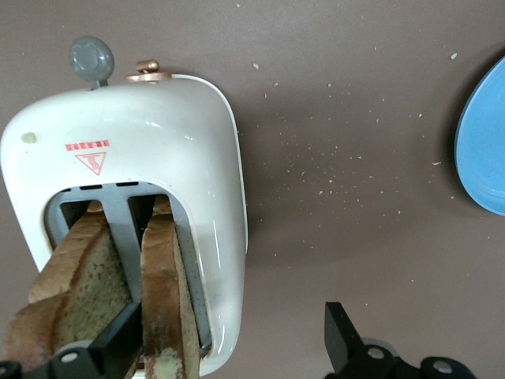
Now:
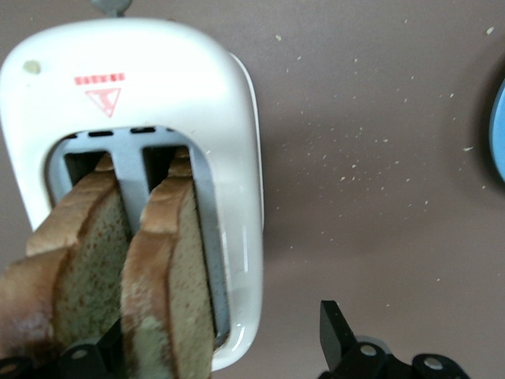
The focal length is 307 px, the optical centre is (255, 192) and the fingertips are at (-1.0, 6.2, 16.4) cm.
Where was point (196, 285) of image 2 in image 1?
[187, 311]
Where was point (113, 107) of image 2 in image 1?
[100, 167]
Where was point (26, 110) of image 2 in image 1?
[26, 172]
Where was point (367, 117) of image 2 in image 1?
[341, 136]
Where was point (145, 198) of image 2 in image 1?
[134, 238]
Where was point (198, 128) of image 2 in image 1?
[175, 183]
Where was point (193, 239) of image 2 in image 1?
[181, 273]
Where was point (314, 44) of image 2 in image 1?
[290, 71]
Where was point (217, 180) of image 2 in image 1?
[194, 223]
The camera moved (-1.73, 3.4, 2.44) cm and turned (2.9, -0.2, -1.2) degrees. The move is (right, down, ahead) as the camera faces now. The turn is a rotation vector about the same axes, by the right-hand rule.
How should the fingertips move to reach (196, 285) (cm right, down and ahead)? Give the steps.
Same point in image 1: (187, 311)
Lens distortion: small
With the camera's turn undone = (187, 311) rotated by (-2.9, 0.2, 1.2) degrees = (184, 328)
Shift in y = 328 - 285 = 43 px
Pixels from centre = 328 - 192 = 136 px
Depth = (focal length * move down - pixels from centre * move ahead) / shift = (307 * 3.4 - 136 * 2.44) / 43 = (1043.8 - 331.84) / 43 = 711.96 / 43 = 16.6 cm
Right of the camera = (x - centre x) * depth / focal length = (196 - 255) * 16.6 / 307 = -3.2 cm
Down from the camera = (y - centre y) * depth / focal length = (285 - 192) * 16.6 / 307 = 5.0 cm
Offset = (right, down, depth) - fingertips = (-3.2, 5.0, 16.6) - (-1.0, 6.2, 16.4) = (-2.2, -1.2, 0.2) cm
Between the fingers? maybe
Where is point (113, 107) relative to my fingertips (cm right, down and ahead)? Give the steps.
Same point in image 1: (100, 167)
Lens distortion: small
With the camera's turn undone = (100, 167) rotated by (-2.9, 0.2, 1.2) degrees = (102, 179)
Shift in y = 179 - 107 = 72 px
Pixels from centre = 179 - 192 = -13 px
Depth = (focal length * move down - pixels from centre * move ahead) / shift = (307 * 3.4 - (-13) * 2.44) / 72 = (1043.8 - (-31.72)) / 72 = 1075.52 / 72 = 14.9 cm
Right of the camera = (x - centre x) * depth / focal length = (113 - 255) * 14.9 / 307 = -6.9 cm
Down from the camera = (y - centre y) * depth / focal length = (107 - 192) * 14.9 / 307 = -4.1 cm
Offset = (right, down, depth) - fingertips = (-6.9, -4.1, 14.9) - (-1.0, 6.2, 16.4) = (-5.9, -10.3, -1.5) cm
Between the fingers? no
